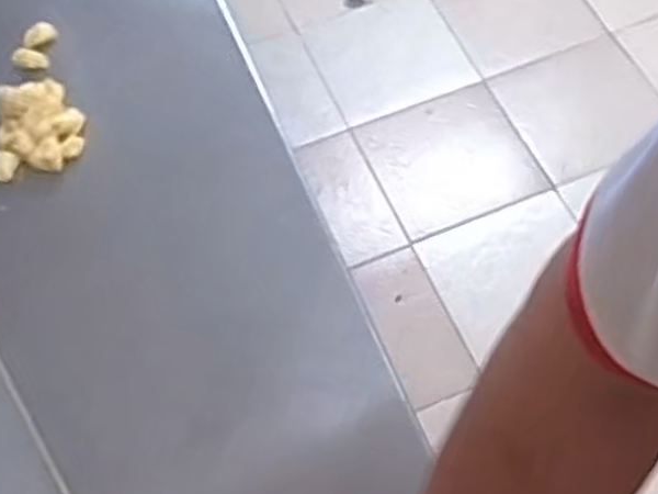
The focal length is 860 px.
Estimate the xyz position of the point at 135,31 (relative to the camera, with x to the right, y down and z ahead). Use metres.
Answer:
(-0.163, -0.182, 0.751)

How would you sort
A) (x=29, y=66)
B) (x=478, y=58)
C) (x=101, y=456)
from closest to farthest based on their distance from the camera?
1. (x=101, y=456)
2. (x=29, y=66)
3. (x=478, y=58)

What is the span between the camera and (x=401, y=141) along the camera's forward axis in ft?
5.692

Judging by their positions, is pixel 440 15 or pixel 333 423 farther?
pixel 440 15

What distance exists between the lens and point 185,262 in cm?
63.2

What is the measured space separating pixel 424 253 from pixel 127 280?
102.0cm

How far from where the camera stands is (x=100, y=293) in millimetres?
618

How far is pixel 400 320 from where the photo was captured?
1.504m

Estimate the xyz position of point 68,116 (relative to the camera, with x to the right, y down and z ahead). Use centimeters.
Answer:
(-20.3, -10.1, 69.3)

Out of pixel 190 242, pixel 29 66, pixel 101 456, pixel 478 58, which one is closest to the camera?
pixel 101 456

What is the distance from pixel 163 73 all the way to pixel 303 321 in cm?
26.0

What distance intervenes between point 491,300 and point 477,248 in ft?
0.354

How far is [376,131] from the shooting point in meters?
1.745

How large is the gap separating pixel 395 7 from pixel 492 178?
52.9 centimetres

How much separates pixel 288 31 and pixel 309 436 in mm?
1521

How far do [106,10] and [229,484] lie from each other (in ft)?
1.467

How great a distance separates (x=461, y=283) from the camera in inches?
61.11

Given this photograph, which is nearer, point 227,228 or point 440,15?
point 227,228

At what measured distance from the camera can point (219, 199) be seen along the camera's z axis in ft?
2.154

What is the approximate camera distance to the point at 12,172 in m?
0.683

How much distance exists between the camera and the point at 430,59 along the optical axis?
1.846 meters

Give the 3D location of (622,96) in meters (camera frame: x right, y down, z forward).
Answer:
(0.592, -0.304, 1.732)

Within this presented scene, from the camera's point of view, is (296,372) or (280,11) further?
(280,11)
